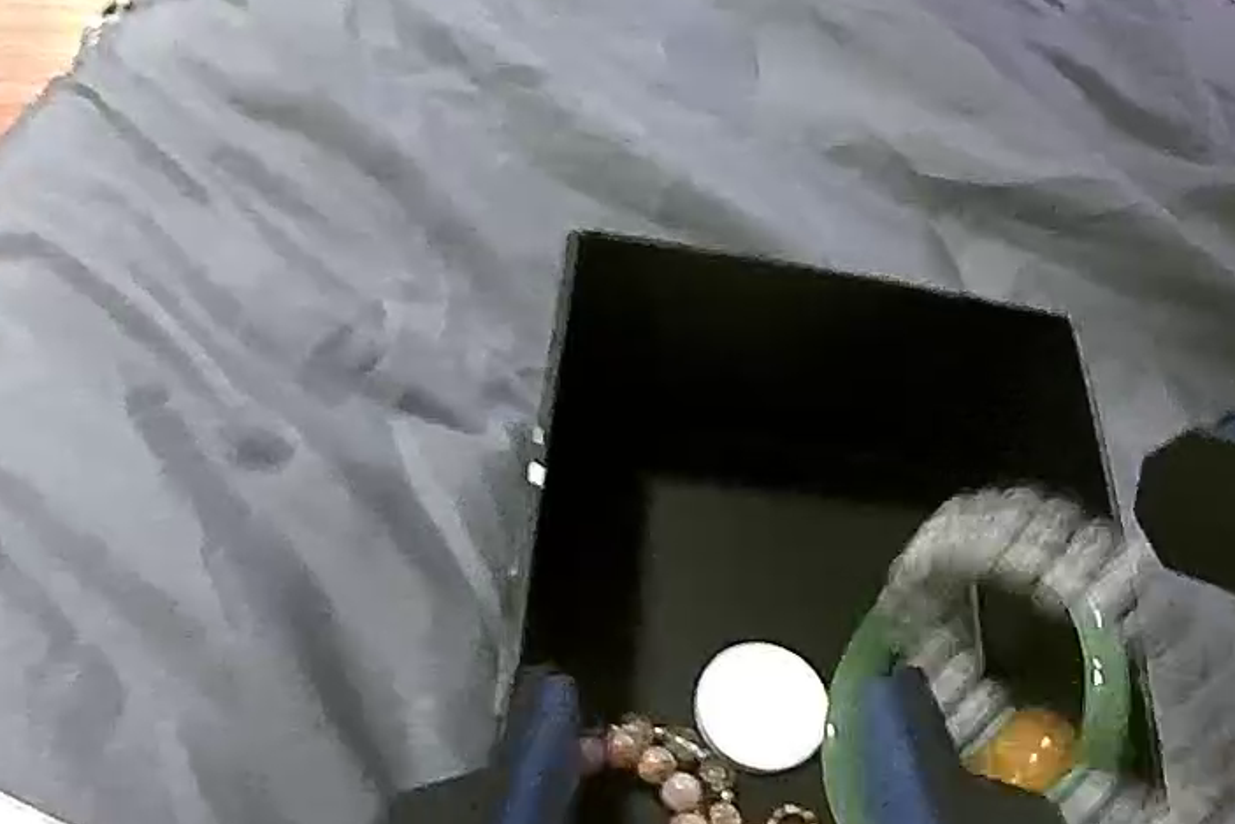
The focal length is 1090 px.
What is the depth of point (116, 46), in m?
0.258
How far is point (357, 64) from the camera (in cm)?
27.4
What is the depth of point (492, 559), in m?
0.237
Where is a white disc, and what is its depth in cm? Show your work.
Position in the image: (758, 693)
Edge pixels: (694, 707), (826, 707)
Apparent size = 826 - 694 = 132 px
Real size ≈ 3.0 cm
Depth = focal length × real size / apparent size = 1090 × 3.0 / 132 = 24.8 cm
